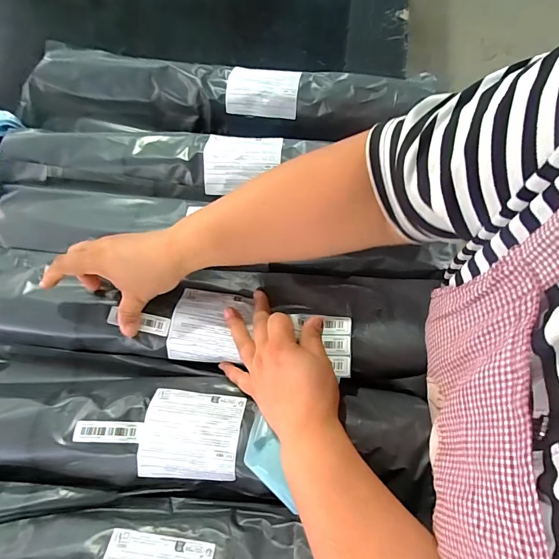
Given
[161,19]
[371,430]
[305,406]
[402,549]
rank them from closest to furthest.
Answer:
1. [402,549]
2. [305,406]
3. [371,430]
4. [161,19]

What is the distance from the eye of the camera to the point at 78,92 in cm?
60.6

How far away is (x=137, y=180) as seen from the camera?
1.759 feet

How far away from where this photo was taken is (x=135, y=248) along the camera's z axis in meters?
0.39

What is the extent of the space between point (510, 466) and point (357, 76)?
20.38 inches

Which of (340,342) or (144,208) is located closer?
(340,342)

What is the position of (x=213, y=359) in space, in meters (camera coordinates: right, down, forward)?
(-0.075, 0.092, 0.443)

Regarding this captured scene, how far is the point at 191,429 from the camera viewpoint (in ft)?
1.29

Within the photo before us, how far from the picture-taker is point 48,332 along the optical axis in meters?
0.46

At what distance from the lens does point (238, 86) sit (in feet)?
1.83

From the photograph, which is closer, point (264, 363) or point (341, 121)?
point (264, 363)

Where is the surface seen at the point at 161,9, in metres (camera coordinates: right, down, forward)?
(-0.205, -0.472, 0.710)

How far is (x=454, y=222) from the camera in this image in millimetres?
299

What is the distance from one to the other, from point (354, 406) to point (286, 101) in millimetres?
421

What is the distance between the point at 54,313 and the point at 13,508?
197mm

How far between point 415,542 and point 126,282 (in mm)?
345

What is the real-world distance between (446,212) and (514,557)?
0.733ft

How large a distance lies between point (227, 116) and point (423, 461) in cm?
51.7

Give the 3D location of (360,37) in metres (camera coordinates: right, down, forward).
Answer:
(0.143, -0.425, 0.693)

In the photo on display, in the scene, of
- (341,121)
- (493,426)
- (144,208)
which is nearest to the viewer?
(493,426)

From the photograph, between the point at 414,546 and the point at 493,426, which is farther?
the point at 414,546

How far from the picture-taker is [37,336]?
0.46 meters

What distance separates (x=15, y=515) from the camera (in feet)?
1.26
